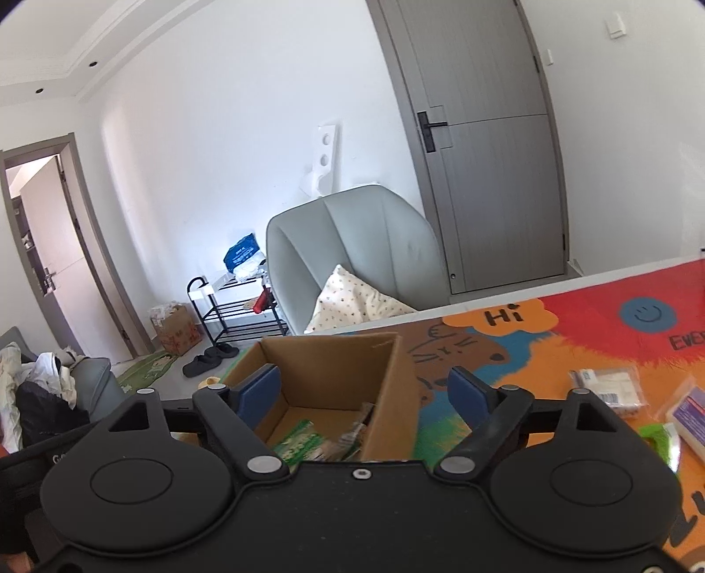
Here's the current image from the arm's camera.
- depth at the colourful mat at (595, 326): 0.35 m
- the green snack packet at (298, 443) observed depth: 0.25 m
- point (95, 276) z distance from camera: 2.09 m
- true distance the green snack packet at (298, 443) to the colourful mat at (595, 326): 0.38 m
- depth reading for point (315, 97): 1.62 m
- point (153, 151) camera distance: 1.85 m
